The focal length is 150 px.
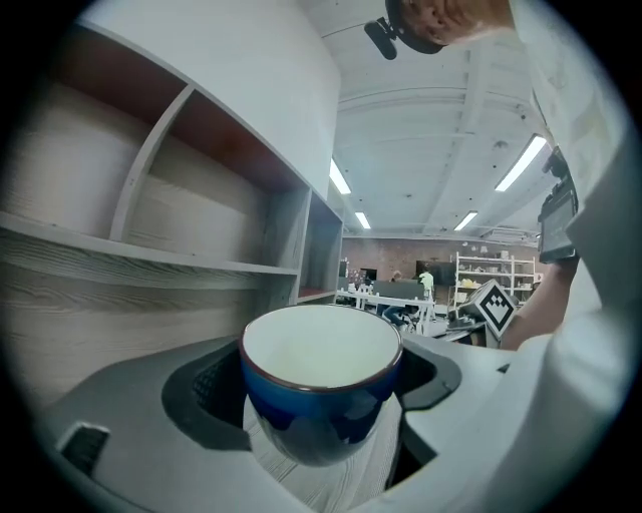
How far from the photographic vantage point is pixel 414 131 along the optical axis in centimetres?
145.0

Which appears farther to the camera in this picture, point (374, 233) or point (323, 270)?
point (374, 233)

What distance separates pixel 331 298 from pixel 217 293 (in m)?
0.388

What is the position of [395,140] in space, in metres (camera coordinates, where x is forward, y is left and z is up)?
(1.695, -1.063, 1.628)

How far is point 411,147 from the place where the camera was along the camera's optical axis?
173.5 centimetres

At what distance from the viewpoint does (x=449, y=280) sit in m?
3.843

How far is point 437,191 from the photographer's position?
256.3 cm

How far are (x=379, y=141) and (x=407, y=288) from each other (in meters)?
2.282

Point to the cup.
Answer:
(321, 386)

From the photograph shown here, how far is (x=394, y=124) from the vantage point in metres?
1.437

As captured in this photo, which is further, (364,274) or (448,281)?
(448,281)

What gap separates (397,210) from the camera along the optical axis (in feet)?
12.154

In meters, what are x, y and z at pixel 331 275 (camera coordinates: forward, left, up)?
(0.574, -0.043, -0.074)

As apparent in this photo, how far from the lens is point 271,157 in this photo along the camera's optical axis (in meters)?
0.254

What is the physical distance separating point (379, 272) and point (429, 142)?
12.417ft

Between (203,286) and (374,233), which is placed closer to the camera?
(203,286)

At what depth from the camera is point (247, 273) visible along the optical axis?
34.8 centimetres

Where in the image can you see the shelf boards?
[151,255]

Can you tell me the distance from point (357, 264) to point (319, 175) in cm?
447.9
